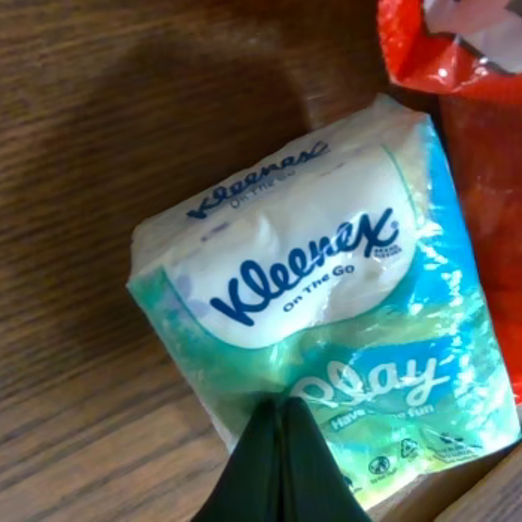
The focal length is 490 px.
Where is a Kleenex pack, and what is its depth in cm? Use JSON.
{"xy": [304, 288], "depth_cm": 7.5}
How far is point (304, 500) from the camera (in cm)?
5.9
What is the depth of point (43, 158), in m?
0.078
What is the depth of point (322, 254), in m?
0.074
